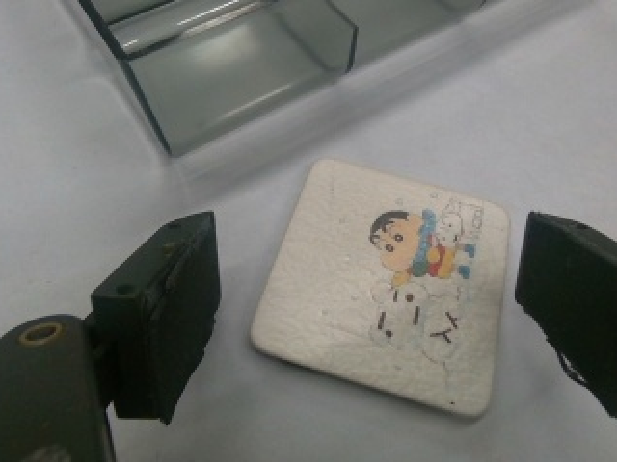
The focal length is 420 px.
Find the depth of the surface at [349, 343].
Answer:
10.1 centimeters.
How far is the white square card seen at [384, 287] from where the picture was taken?
Answer:
10.7 centimeters.
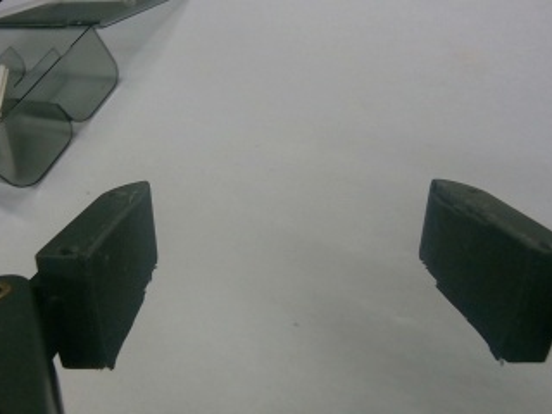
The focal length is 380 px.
Find the depth of the surface at [444, 366].
Answer:
13.6 centimeters.
How far is the surface at [259, 268] from where the picture was taken?
Answer:
17.4 centimeters.
